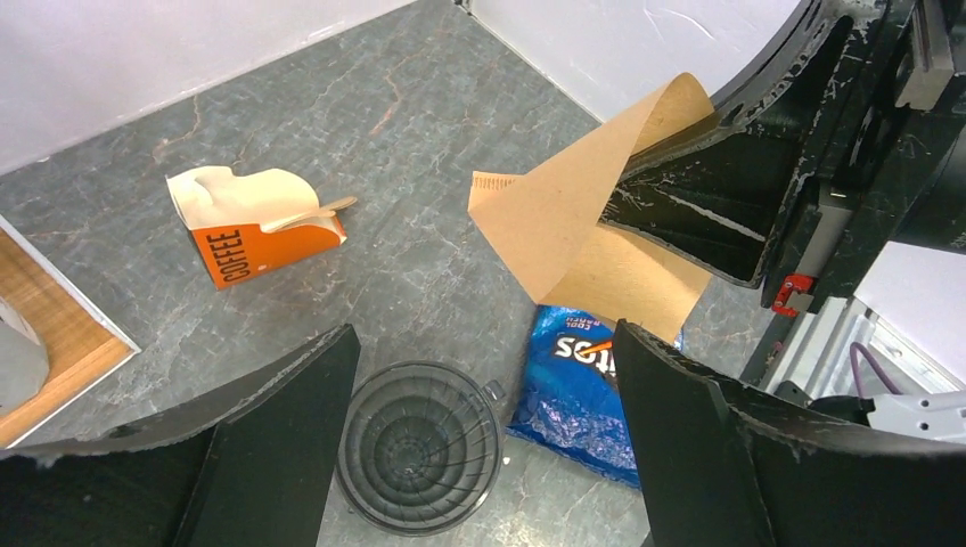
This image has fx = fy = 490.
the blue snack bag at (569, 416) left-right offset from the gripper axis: right 0.077 m
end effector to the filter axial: 0.039 m
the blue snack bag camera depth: 0.468 m
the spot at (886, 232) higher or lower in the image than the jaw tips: higher
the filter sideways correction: left 0.051 m
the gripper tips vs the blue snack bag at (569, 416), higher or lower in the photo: higher
